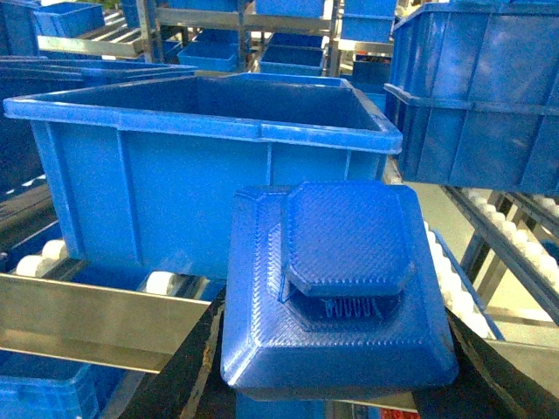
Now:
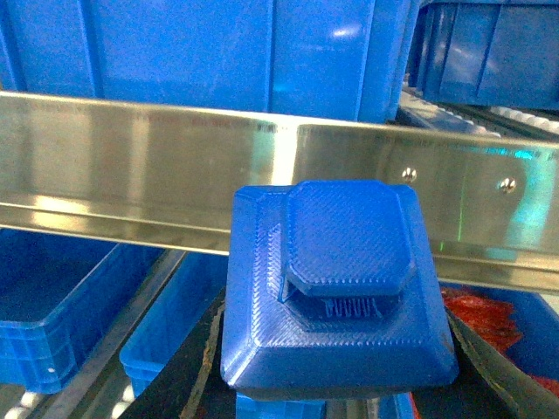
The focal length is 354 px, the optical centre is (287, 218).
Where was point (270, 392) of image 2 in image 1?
on the gripper
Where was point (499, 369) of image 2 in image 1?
on the gripper
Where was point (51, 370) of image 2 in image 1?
[78, 418]
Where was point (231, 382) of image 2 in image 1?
on the gripper
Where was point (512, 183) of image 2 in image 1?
hidden
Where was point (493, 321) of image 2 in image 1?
hidden
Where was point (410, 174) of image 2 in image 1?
hidden
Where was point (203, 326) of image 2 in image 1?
on the gripper
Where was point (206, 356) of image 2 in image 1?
on the gripper
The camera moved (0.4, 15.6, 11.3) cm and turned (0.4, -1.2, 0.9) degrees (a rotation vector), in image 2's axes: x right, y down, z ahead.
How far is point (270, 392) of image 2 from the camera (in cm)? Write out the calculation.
Match in image 1: it moves with the camera, so can't triangulate
Estimated depth ≈ 6.7 cm
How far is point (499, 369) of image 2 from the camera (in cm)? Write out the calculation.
Match in image 1: it moves with the camera, so can't triangulate
Estimated depth ≈ 6.4 cm
